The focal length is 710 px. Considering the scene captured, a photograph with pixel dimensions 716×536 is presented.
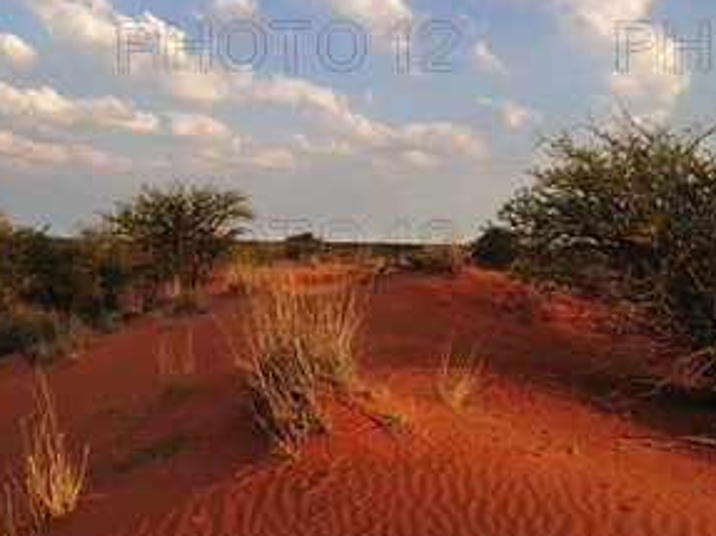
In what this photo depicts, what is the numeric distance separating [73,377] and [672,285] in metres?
7.81

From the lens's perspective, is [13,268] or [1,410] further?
[13,268]

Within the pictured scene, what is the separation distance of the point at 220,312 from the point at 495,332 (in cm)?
512

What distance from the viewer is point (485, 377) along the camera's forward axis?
25.5 ft

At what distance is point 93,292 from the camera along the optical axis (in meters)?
18.8

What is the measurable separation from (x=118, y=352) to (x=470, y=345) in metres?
5.39

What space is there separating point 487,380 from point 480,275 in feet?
18.6

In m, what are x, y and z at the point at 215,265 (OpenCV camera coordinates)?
(-4.24, -0.02, 21.27)

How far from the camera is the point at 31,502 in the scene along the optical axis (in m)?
4.96

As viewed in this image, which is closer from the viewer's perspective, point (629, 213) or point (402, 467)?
point (402, 467)

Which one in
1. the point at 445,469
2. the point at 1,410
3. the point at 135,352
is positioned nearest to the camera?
the point at 445,469

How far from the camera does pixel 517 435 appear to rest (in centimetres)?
620

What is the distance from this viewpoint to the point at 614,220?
25.7 feet

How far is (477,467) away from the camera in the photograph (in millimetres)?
5236

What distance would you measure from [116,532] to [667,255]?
5887 mm

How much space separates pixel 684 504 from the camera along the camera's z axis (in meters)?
5.00

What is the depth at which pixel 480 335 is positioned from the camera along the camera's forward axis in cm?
1003

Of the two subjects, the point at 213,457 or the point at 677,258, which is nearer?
the point at 213,457

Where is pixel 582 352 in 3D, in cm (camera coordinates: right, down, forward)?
(307, 118, 962)

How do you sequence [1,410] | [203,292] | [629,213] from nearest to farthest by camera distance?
[629,213]
[1,410]
[203,292]

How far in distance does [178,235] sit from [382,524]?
1676 cm

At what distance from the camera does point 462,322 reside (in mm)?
10498

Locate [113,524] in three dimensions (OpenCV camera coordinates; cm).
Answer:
(-166, 175, 473)
